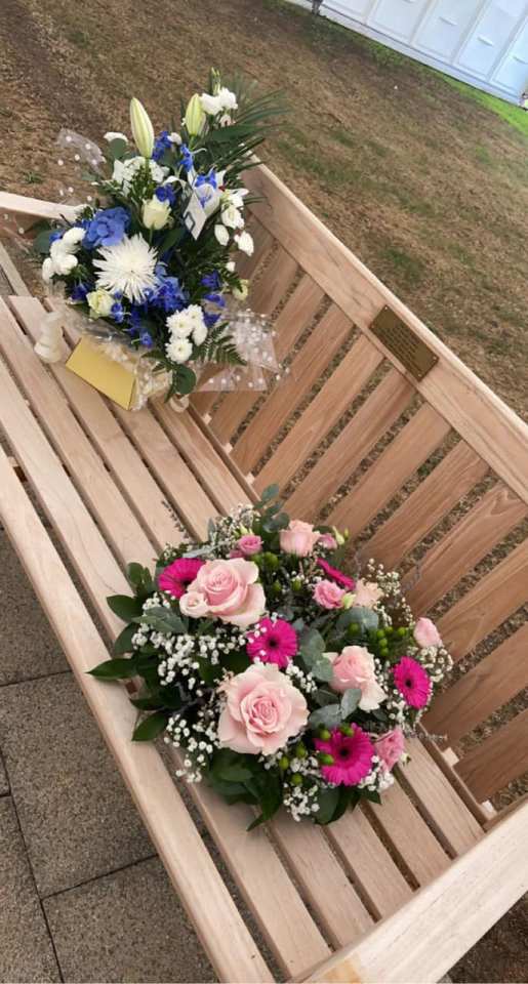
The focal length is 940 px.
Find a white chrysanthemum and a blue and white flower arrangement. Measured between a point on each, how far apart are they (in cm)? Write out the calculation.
White chrysanthemum: at (127, 268), depth ≈ 138.9 cm
Blue and white flower arrangement: at (165, 233), depth ≈ 143.7 cm
Gap in the image plane ≈ 8.3 cm
Depth gap = 143.7 - 138.9 = 4.8 cm
Straight-line distance = sqrt(gap in the image plane^2 + depth gap^2) = sqrt(8.3^2 + 4.8^2) = 9.6 cm
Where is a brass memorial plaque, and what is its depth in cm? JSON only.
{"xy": [403, 343], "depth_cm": 140.6}
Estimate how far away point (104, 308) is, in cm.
140.5
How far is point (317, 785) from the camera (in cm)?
115.1
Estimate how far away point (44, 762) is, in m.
1.459
